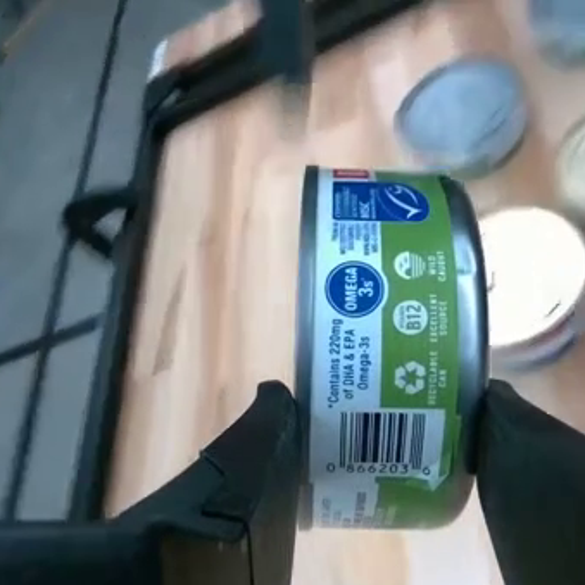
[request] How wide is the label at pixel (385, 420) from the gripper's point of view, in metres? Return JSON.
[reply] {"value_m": 0.025}
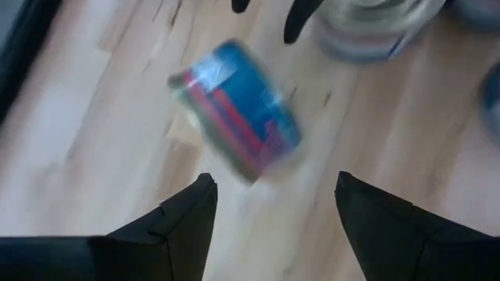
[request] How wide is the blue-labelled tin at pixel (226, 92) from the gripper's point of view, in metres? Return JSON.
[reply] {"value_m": 0.042}
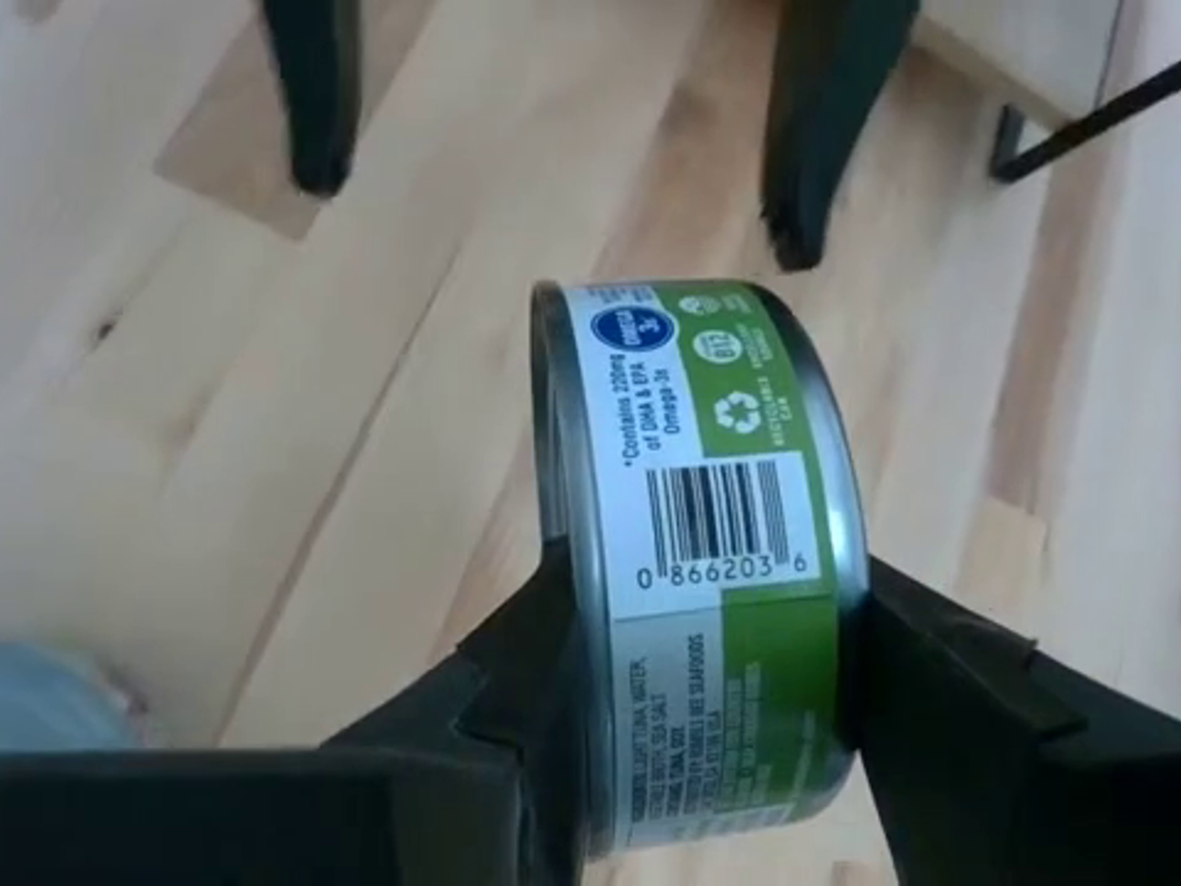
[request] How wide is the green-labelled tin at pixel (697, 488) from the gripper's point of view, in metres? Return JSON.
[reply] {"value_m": 0.033}
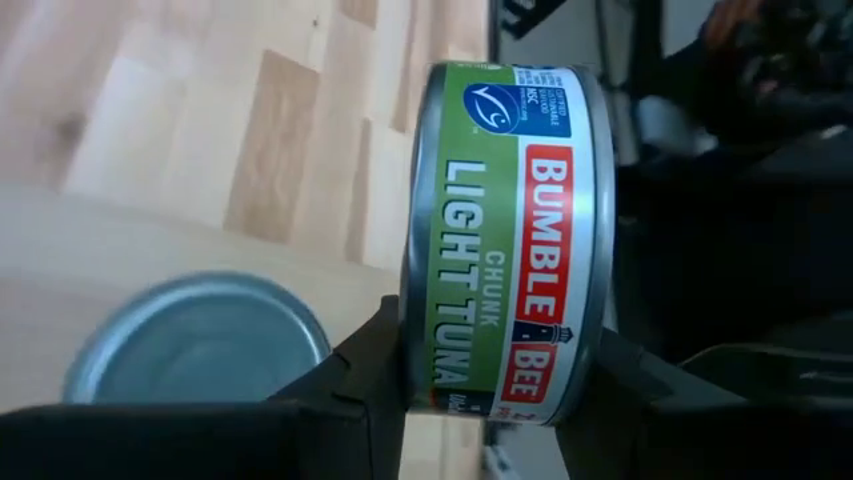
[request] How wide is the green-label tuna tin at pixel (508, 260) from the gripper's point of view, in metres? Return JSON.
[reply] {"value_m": 0.032}
